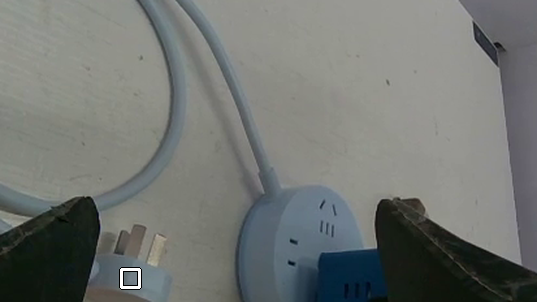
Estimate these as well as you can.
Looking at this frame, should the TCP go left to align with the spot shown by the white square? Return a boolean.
True

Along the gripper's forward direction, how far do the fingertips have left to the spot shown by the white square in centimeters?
1.3

